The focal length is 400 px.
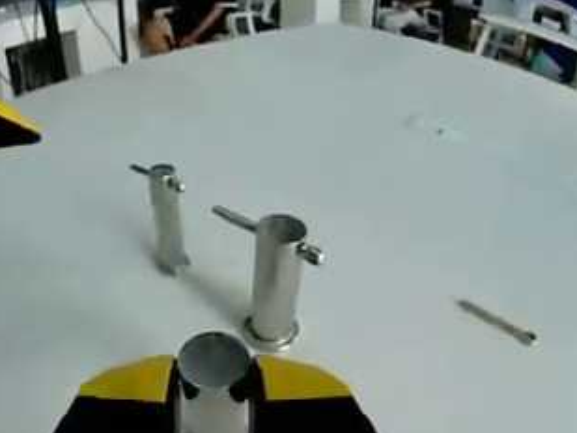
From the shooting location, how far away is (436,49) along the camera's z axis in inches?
32.44

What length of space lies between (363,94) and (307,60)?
0.176 meters

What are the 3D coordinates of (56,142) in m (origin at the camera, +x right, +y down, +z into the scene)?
(-0.221, -0.070, 0.330)

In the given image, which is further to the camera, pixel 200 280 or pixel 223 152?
pixel 223 152

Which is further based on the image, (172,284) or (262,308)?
(172,284)

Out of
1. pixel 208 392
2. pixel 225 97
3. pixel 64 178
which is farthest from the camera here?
pixel 225 97

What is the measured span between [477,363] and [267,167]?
215 mm

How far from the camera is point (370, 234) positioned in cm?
25.6

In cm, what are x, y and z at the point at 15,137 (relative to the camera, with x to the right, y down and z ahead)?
(-13.6, -3.9, 16.2)

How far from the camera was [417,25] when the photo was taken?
380.2 cm

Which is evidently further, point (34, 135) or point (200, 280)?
point (200, 280)

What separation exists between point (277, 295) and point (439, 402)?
93 mm

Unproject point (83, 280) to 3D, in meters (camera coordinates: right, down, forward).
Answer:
(-0.112, 0.038, 0.197)

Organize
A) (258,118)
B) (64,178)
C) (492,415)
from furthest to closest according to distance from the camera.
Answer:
(258,118), (64,178), (492,415)

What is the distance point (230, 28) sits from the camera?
6.843 feet

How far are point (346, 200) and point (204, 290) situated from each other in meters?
0.127

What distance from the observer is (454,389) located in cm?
16.4

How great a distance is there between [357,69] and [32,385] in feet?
1.936

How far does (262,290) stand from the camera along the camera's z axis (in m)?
0.158

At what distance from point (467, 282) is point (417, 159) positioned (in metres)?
0.154

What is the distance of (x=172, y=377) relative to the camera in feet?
0.319

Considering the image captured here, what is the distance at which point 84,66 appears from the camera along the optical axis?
1.767 meters

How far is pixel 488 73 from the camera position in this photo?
0.685 m
